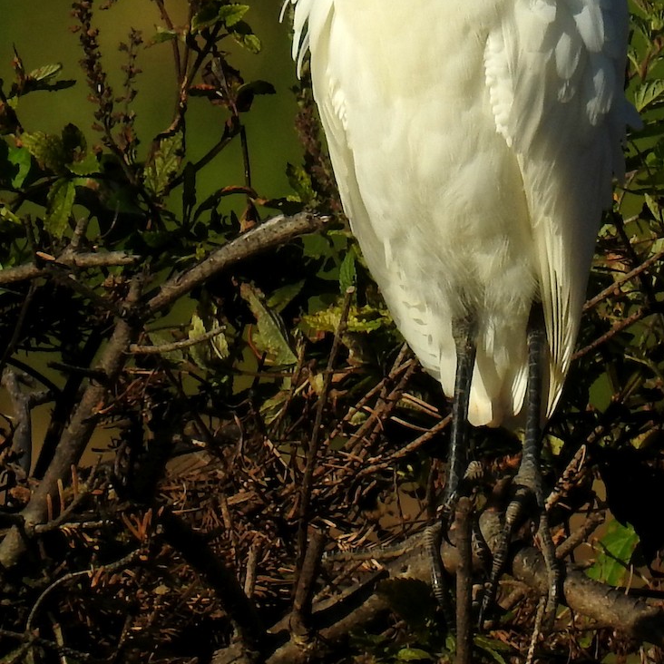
Question: Could you estimate how far the brown branch at (238, 254) is from the camera?
Answer: around 85.3 cm

